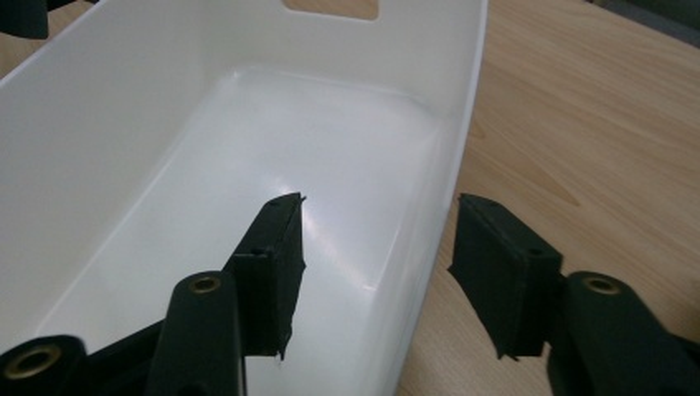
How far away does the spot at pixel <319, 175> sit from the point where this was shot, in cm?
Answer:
Approximately 24.0 centimeters.
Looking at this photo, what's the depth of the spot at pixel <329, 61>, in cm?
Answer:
Approximately 27.5 centimeters.
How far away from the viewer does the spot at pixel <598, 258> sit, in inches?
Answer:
Approximately 7.7 inches.
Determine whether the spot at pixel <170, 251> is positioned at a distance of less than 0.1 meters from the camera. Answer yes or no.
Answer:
No.
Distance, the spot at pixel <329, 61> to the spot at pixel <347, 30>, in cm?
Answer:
Approximately 3.1 centimeters.
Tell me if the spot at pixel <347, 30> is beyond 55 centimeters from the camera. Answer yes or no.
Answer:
No.
